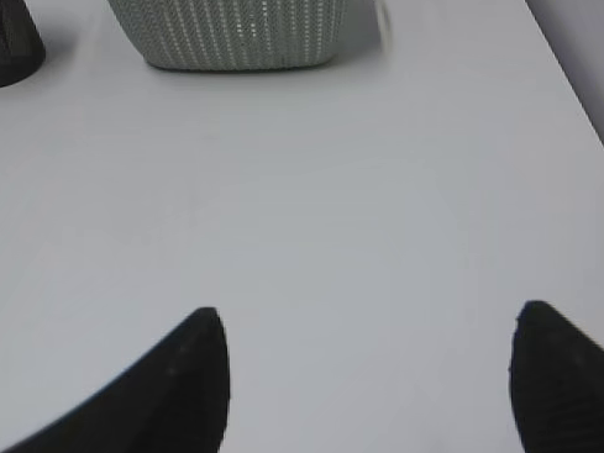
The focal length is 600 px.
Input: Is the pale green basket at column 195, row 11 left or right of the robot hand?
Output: left
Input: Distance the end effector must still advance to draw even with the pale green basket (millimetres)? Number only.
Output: 381
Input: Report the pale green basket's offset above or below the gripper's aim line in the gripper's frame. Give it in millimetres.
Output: up by 32
